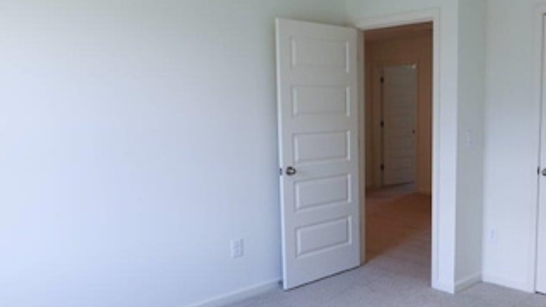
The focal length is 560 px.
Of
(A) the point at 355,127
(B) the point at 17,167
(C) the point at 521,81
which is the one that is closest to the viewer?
(B) the point at 17,167

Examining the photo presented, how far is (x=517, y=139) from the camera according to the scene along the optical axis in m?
3.79

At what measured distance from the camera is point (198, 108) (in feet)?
12.4

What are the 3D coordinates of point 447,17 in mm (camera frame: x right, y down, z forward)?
(1199, -931, 3760)

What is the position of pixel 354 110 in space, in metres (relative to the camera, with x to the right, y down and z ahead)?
(0.66, -0.35, 4.47)

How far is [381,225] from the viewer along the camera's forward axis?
20.4ft

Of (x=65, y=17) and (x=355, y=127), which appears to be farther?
(x=355, y=127)

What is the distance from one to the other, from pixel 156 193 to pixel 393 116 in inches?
240

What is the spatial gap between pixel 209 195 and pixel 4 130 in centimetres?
124

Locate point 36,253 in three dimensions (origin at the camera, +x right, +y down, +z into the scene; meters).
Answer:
(-1.23, 0.54, 3.23)

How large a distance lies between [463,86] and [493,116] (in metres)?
0.38

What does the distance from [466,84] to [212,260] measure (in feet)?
7.02

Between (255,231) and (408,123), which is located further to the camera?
(408,123)

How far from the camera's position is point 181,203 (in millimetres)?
3741

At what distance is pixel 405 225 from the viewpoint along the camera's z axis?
6.13 metres

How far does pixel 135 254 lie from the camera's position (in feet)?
11.8

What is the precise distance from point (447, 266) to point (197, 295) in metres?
1.77

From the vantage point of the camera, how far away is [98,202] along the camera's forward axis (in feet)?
11.2

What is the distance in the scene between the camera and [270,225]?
4.20 metres

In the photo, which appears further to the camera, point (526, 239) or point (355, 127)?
point (355, 127)

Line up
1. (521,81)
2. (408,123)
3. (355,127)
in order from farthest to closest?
1. (408,123)
2. (355,127)
3. (521,81)

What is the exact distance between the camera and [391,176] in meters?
9.08

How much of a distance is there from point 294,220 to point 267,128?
0.71 meters
